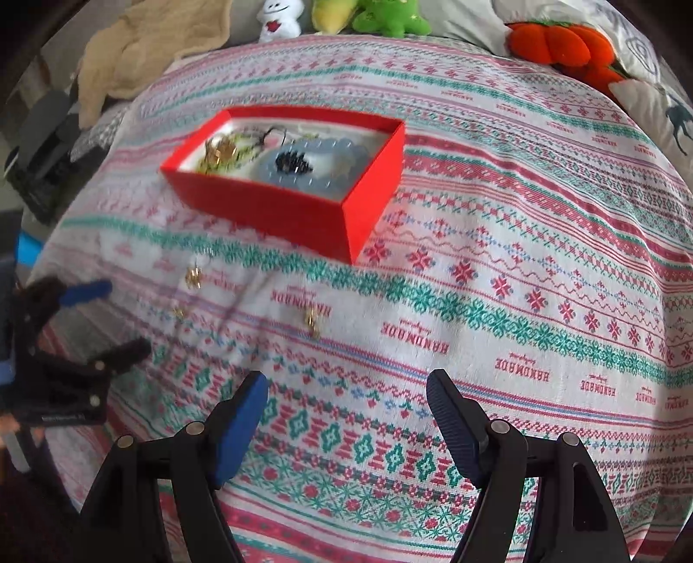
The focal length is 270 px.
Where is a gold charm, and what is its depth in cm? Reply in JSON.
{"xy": [311, 319], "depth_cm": 15.6}
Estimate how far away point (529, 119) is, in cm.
21.0
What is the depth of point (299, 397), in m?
0.138
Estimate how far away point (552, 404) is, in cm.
11.9
